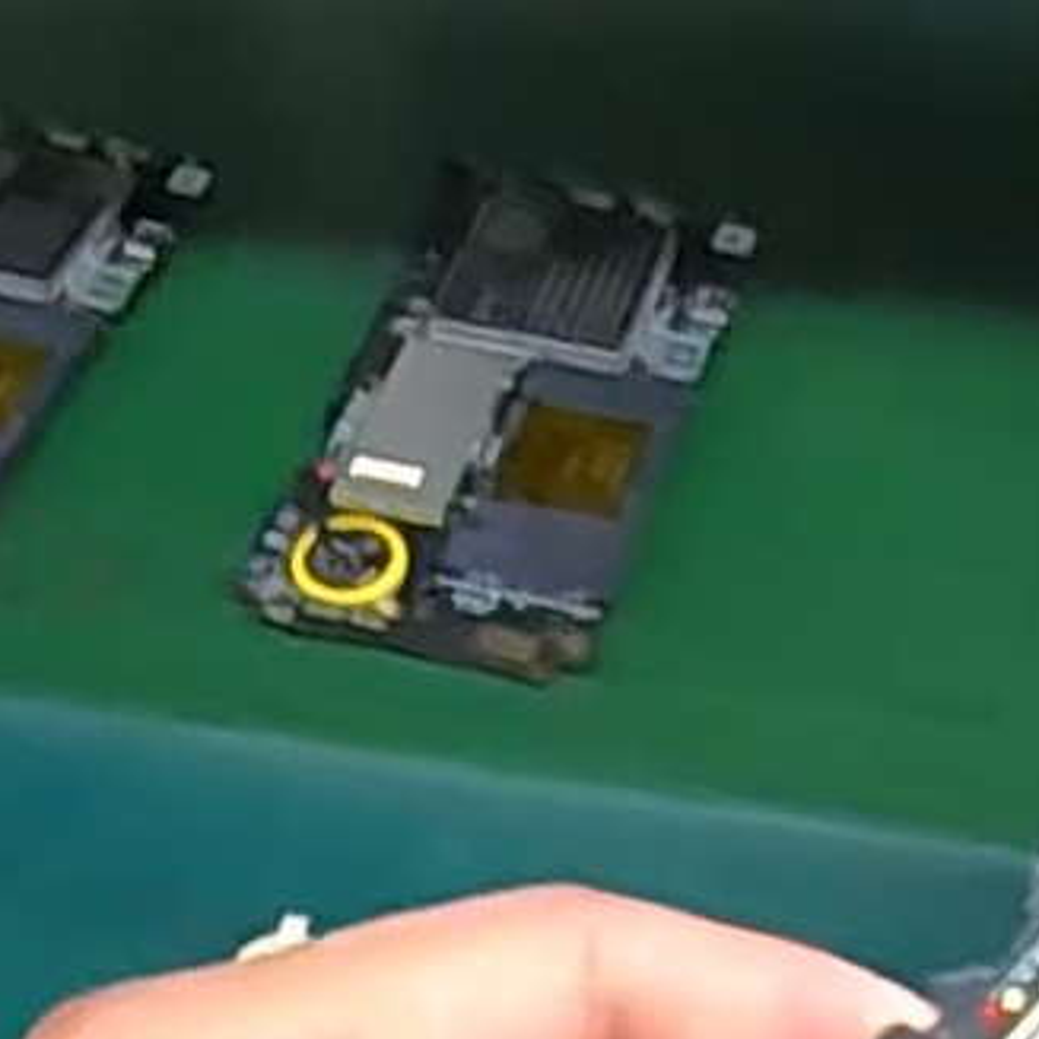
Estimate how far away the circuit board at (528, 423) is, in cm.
43.2
